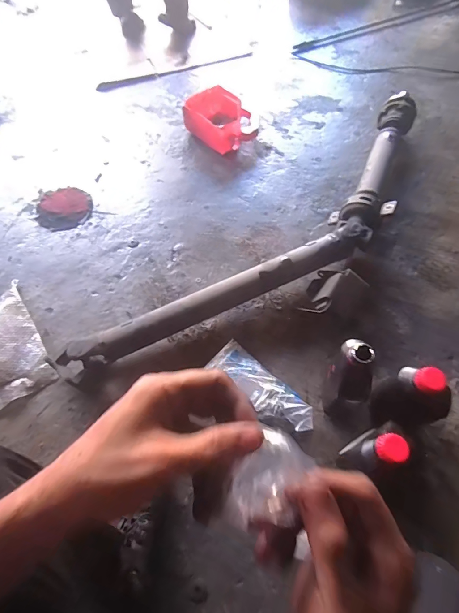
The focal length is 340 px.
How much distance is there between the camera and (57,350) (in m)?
0.85

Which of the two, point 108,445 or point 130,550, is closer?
point 108,445

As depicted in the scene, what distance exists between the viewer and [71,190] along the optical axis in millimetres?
1161

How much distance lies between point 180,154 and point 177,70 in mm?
628

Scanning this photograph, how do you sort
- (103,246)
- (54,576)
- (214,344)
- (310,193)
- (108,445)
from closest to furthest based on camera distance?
(108,445) → (54,576) → (214,344) → (103,246) → (310,193)

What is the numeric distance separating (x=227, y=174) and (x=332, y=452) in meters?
0.94

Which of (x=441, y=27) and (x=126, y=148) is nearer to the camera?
(x=126, y=148)

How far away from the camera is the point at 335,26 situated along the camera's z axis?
5.809 ft

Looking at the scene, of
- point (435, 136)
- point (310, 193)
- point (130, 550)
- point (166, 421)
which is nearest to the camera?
point (166, 421)

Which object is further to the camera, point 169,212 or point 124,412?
point 169,212

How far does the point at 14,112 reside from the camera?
1.37m

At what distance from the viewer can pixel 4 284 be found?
95.9 cm

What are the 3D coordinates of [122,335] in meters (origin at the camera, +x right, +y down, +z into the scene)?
(-0.252, 0.068, 0.795)

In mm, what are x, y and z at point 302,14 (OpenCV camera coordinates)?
(395, -1573, 1827)

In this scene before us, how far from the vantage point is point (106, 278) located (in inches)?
37.79

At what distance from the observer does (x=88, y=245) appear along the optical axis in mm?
1026

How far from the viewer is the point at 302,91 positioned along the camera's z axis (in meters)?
1.44

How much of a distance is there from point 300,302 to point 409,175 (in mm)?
630

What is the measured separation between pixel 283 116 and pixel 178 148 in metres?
0.44

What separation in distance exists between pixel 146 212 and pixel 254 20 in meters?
1.48

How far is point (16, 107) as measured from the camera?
1387 mm

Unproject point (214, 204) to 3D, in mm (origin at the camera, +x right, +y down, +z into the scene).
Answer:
(-51, -336, 1112)

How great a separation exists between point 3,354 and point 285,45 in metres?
1.86
